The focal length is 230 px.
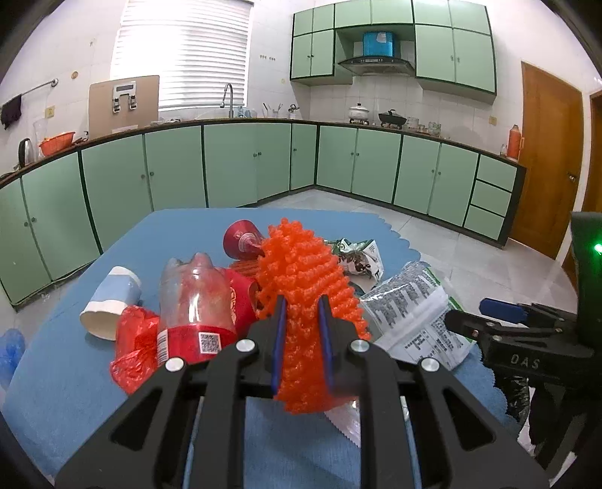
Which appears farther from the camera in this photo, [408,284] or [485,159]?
[485,159]

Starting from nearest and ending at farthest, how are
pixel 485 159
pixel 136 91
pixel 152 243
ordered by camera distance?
pixel 152 243
pixel 136 91
pixel 485 159

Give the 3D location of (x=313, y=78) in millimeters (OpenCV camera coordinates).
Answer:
(119, -1974, 2196)

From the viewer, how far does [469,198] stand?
1.569m

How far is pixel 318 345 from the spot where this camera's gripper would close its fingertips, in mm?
30

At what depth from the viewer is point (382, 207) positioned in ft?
7.038

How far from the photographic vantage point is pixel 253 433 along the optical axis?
0.122 meters

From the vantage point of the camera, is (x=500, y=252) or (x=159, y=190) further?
(x=500, y=252)

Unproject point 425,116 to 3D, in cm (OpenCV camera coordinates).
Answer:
(131.9, -140.7, 195.1)

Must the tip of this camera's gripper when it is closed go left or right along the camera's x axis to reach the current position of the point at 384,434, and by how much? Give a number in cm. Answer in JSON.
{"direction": "right", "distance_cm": 2.0}

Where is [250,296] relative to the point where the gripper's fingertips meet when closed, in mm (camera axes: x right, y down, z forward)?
(-45, 9, 62)

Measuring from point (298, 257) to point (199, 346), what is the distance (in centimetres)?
8.2

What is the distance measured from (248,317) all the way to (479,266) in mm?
1655

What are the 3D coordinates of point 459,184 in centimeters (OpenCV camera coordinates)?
(132.5, -52.3, 159.4)

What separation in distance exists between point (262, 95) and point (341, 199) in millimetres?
1464

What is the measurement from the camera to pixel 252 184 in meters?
1.864

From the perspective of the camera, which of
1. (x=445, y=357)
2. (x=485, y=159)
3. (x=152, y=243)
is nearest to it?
(x=445, y=357)

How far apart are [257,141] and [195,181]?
2.059ft

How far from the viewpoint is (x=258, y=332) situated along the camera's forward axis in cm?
8.7

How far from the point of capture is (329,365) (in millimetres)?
72

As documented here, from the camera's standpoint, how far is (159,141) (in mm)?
1129

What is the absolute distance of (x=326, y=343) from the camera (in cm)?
8.1

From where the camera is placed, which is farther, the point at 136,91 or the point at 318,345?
the point at 136,91

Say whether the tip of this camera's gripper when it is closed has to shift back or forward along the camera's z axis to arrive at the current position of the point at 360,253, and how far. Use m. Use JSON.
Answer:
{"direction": "forward", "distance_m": 0.083}

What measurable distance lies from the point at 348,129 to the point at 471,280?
5.793 ft

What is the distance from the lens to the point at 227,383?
0.056 meters

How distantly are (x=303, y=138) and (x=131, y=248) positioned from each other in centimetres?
215.6
